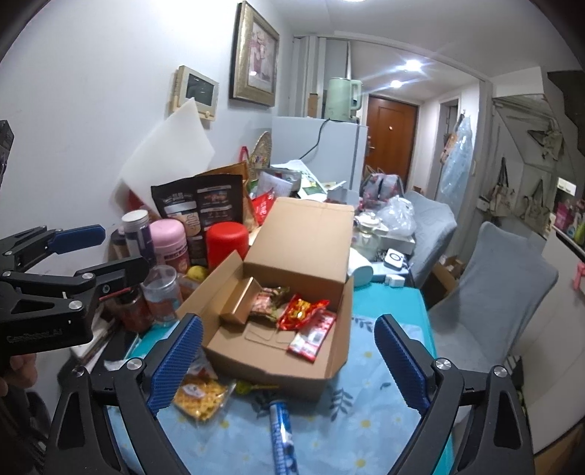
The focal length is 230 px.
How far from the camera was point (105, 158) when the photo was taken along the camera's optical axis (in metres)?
0.365

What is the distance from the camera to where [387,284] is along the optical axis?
1.991 feet

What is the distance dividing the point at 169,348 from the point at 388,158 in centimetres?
419.7

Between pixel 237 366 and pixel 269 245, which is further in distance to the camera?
pixel 269 245

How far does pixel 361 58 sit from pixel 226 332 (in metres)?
2.886

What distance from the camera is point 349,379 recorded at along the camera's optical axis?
1.130 ft

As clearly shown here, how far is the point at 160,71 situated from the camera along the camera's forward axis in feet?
1.404

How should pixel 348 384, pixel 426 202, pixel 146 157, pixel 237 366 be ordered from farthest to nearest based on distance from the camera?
pixel 426 202 → pixel 146 157 → pixel 348 384 → pixel 237 366

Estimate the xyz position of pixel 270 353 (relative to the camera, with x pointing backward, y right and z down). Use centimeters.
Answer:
(-39.2, -4.0, 21.7)

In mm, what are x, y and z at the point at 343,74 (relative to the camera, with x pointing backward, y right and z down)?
(-1437, 398, -1285)

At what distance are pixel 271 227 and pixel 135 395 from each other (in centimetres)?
53.9

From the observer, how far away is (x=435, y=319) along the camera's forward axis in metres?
0.819

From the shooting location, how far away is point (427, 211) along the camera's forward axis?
0.858 m

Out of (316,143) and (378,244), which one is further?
(316,143)

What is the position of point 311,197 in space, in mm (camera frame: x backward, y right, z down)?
(-857, 70, -151)

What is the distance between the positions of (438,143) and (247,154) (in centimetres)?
278.0

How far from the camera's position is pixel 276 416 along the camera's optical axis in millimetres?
260

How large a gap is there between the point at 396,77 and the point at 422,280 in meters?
2.869

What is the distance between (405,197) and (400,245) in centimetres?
32.6

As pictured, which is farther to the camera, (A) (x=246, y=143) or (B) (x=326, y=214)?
(A) (x=246, y=143)

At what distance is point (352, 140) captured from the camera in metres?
1.082

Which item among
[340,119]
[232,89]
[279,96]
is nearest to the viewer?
[232,89]

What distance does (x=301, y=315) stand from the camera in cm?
44.6
